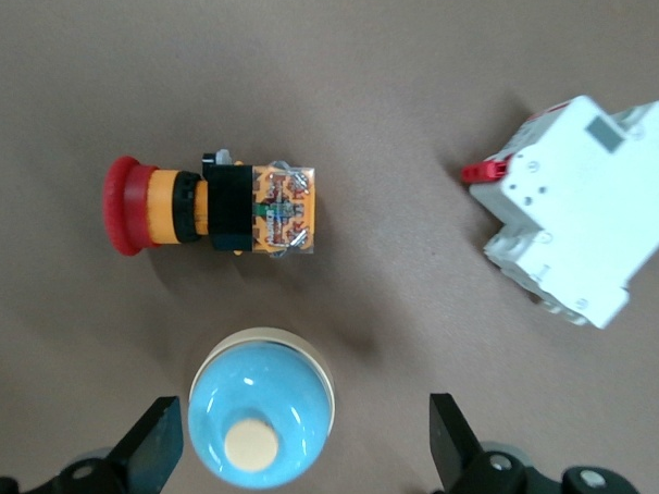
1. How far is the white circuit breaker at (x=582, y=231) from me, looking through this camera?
about 15.2 centimetres
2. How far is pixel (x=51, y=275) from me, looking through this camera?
about 18.7 centimetres
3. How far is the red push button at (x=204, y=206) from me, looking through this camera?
about 15.7 centimetres
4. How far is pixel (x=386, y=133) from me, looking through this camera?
about 18.2 centimetres
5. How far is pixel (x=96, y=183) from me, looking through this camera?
about 18.3 centimetres
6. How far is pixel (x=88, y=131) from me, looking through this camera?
about 18.1 centimetres
